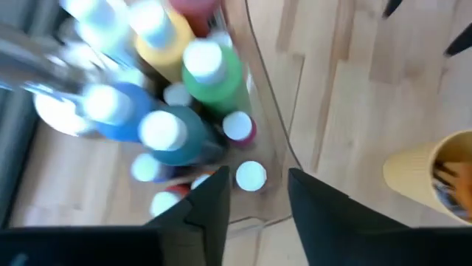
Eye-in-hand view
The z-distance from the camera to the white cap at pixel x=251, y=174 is 0.215 meters.
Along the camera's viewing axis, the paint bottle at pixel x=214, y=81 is 0.183 meters out.
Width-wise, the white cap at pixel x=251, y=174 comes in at 0.027 meters.
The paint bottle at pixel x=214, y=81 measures 0.047 meters across.
